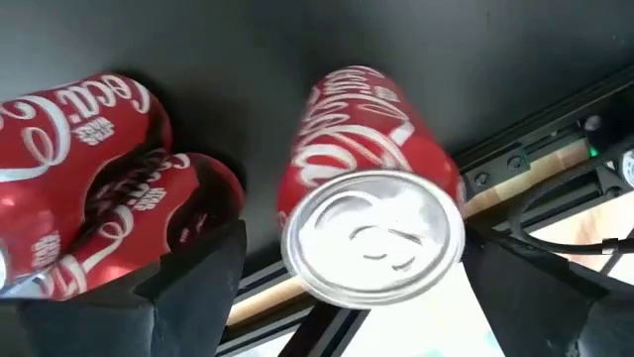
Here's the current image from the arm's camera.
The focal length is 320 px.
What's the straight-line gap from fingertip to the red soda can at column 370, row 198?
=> Approx. 2.2 centimeters.
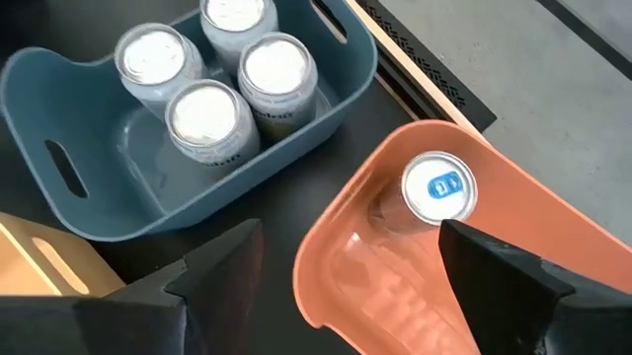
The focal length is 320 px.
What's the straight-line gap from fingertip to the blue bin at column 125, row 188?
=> Approx. 30.7 centimeters.
